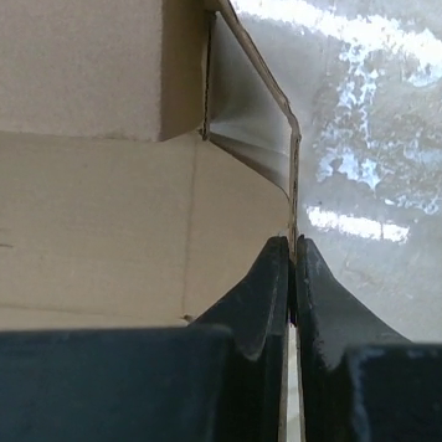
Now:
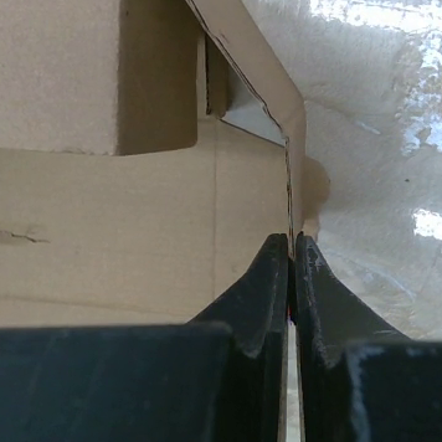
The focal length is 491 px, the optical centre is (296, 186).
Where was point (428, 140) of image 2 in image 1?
[340, 169]
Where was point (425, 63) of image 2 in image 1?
[340, 103]
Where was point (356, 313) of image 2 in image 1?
on the gripper
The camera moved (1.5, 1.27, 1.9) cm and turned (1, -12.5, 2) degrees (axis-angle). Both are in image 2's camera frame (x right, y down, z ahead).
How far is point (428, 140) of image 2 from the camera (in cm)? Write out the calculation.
Same point in image 1: (340, 169)
Lens distortion: small
Without the rotation = (340, 169) rotated by (-1, 12.5, -2) degrees = (451, 174)
Disparity in y = 174 - 140 = 34 px
Pixels from centre = 174 - 186 = -12 px
Depth = (focal length · move down - pixels from centre · move ahead) / disparity = (491 · 1.27 - (-12) · 1.9) / 34 = (623.57 - (-22.8)) / 34 = 646.37 / 34 = 19.0 cm
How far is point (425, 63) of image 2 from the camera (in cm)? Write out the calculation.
Same point in image 1: (340, 103)
Lens distortion: small
Without the rotation = (340, 103) rotated by (-1, 12.5, -2) degrees = (449, 105)
Disparity in y = 105 - 63 = 42 px
Pixels from centre = 105 - 186 = -81 px
Depth = (focal length · move down - pixels from centre · move ahead) / disparity = (491 · 1.27 - (-81) · 1.9) / 42 = (623.57 - (-153.9)) / 42 = 777.47 / 42 = 18.5 cm
